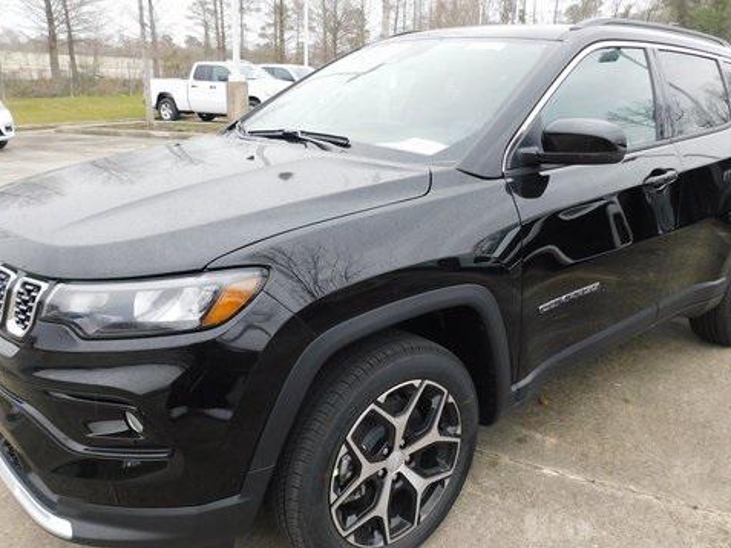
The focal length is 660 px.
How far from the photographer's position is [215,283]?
5.37ft

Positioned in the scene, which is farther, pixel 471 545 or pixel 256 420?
pixel 471 545

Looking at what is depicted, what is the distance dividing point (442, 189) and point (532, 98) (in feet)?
1.90

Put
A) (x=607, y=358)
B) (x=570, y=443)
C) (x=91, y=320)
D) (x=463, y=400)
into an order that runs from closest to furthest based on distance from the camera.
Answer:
(x=91, y=320) → (x=463, y=400) → (x=570, y=443) → (x=607, y=358)

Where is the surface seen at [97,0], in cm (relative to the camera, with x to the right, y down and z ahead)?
(-1288, -1314, 3187)

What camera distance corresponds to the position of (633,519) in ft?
7.87

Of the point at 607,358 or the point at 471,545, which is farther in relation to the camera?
the point at 607,358

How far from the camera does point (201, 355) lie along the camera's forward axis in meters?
1.60

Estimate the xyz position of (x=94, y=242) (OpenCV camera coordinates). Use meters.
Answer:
(-0.70, -0.08, 1.71)

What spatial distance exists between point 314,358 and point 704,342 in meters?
3.12

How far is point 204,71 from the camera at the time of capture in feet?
61.8

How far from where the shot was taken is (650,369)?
3.60 metres

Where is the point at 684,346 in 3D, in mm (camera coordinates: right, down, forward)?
(1898, 433, 3910)

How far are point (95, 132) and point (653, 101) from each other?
16.3m

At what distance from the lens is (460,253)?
2052mm

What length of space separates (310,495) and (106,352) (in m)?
0.68

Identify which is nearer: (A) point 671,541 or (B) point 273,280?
(B) point 273,280

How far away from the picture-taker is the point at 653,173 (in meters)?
2.81

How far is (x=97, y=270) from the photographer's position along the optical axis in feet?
5.39

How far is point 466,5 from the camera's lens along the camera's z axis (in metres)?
32.7

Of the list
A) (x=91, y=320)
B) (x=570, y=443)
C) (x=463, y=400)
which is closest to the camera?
(x=91, y=320)

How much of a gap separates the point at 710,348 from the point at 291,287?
316 cm

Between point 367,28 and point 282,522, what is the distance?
1546 inches
